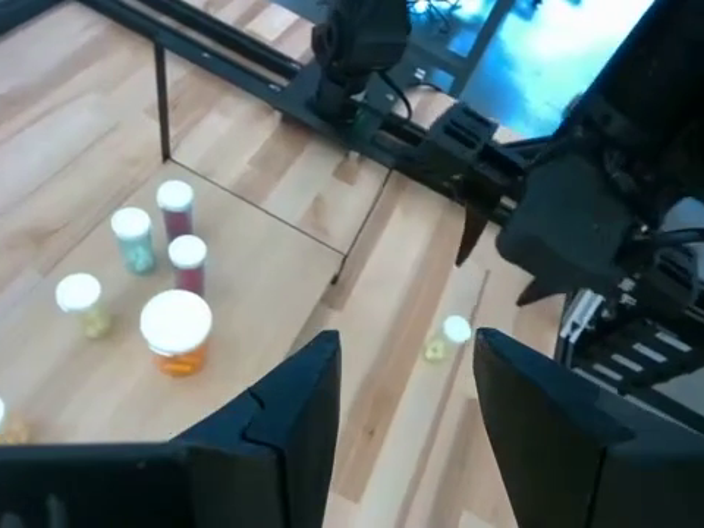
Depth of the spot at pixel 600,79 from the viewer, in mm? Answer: ~224 millimetres
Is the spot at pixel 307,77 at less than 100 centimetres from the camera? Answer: yes
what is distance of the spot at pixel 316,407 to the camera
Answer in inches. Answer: ~3.0 inches
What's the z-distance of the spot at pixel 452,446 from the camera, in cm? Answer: ~43.7 centimetres
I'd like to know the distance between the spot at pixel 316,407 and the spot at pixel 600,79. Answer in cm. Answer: ~22.4 centimetres
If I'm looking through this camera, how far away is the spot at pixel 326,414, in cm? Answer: ~8.3 centimetres
